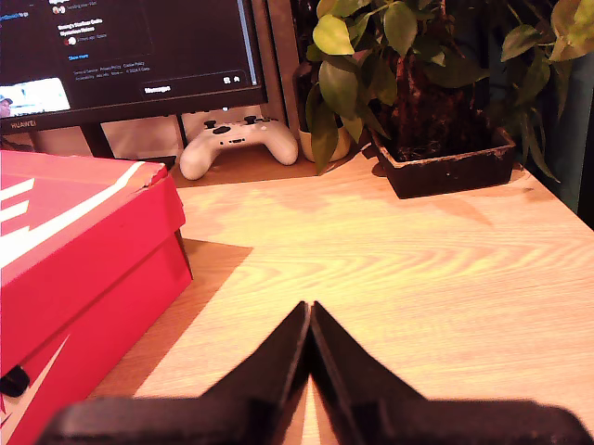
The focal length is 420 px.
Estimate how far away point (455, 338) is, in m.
0.285
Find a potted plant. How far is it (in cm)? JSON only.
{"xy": [394, 76], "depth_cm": 41.6}
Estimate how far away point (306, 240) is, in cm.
41.1
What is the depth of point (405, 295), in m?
0.327
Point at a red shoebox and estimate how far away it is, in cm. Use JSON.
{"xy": [94, 261], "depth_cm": 27.2}
